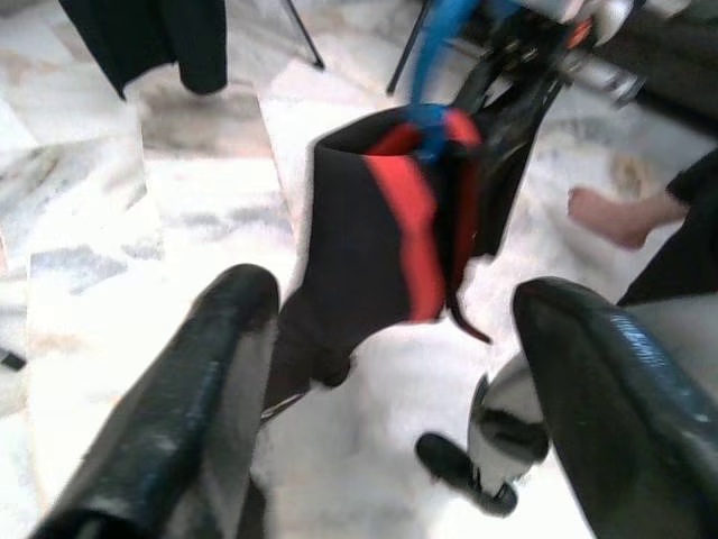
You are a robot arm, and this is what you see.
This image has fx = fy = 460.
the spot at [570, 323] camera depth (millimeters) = 79
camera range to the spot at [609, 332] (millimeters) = 70
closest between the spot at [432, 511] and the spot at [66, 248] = spot at [432, 511]
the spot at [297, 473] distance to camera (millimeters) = 785
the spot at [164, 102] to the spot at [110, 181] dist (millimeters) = 275
